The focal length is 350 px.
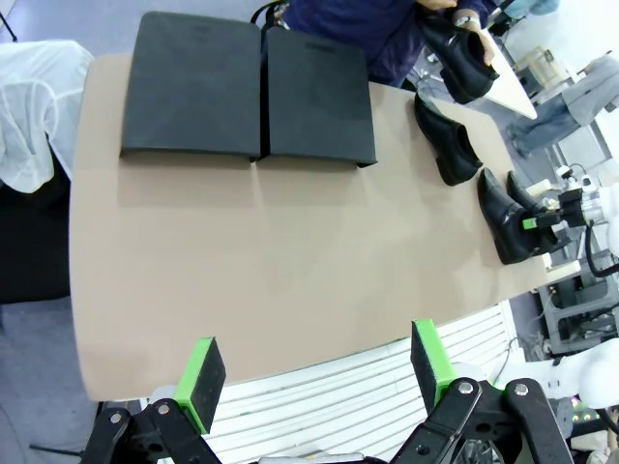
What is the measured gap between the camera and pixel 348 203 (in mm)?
659

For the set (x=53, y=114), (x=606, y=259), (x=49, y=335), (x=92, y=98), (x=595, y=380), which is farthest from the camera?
(x=606, y=259)

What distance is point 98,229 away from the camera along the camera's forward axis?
17.46 inches

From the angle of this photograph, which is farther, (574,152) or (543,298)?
(574,152)

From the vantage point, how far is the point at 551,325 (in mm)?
2249

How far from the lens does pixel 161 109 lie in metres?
0.457

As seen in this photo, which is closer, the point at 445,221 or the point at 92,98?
the point at 92,98

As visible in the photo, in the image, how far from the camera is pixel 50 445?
87.6cm

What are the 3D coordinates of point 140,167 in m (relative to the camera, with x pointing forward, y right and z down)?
(0.499, -0.273, -0.112)

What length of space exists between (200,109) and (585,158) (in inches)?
173.46

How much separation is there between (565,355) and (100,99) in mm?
3155

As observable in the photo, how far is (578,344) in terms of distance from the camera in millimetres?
2059

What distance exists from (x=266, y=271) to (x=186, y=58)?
364mm

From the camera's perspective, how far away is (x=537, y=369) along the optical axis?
30.54 inches

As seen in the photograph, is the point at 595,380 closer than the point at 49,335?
Yes

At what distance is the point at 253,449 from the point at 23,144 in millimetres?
988

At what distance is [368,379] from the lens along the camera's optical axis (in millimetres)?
718

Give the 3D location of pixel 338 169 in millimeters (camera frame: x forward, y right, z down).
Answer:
(675, 49, -135)

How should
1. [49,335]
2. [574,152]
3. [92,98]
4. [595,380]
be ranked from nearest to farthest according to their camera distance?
1. [92,98]
2. [595,380]
3. [49,335]
4. [574,152]

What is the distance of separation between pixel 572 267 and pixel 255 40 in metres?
1.442

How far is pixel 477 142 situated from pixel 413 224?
1.489ft

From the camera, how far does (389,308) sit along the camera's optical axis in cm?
62.8

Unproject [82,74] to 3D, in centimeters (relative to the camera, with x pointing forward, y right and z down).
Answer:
(64.0, -55.1, -39.0)
